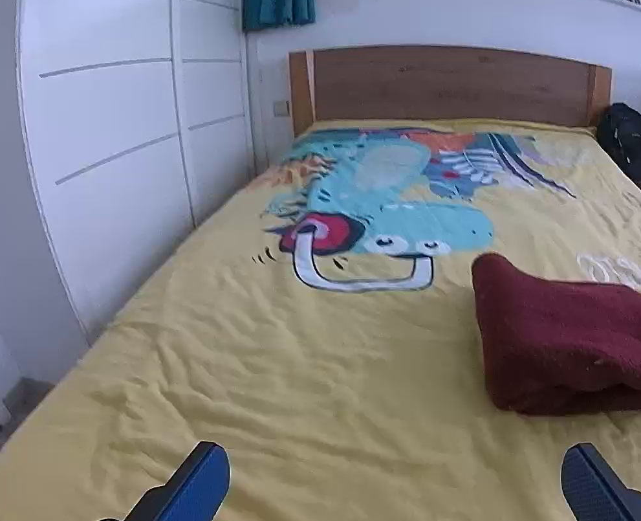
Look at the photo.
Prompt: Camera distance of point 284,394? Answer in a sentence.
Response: As far as I can tell, point 284,394 is 0.423 m from the camera.

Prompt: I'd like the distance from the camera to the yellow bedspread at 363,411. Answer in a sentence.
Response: From the viewpoint of this photo, the yellow bedspread at 363,411 is 0.384 m away.

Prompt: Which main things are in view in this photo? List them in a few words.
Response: Bed, headboard, folded dark red cloth, white wardrobe, gripper fingers

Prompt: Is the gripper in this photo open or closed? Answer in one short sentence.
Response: The gripper is open.

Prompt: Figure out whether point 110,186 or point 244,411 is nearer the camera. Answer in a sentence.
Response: Of point 244,411 and point 110,186, nearest the camera position is point 244,411.

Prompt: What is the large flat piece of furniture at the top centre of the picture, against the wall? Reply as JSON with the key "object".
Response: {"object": "headboard"}

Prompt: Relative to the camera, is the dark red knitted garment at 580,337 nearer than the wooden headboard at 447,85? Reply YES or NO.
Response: YES.

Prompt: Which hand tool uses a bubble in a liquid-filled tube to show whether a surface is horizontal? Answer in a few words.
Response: A spirit level

